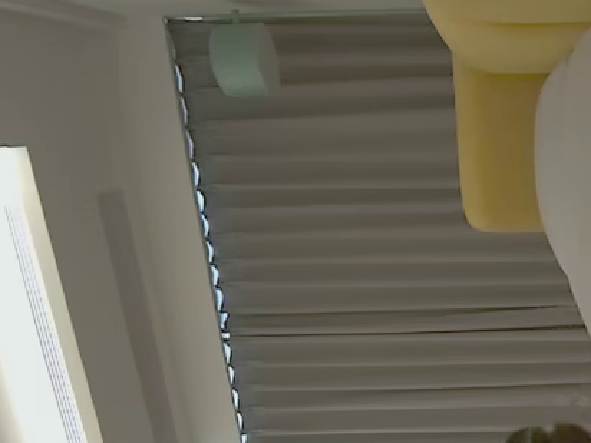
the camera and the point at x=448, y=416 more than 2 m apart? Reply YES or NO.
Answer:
YES
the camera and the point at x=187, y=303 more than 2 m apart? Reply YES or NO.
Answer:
YES
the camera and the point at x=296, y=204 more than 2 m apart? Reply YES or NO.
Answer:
YES
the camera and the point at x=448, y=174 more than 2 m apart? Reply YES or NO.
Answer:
YES
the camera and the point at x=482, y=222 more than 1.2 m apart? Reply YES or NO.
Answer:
YES
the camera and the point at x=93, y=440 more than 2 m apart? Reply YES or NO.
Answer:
YES
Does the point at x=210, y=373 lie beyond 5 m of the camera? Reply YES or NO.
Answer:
NO
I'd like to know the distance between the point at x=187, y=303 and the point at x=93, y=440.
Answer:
0.87 m
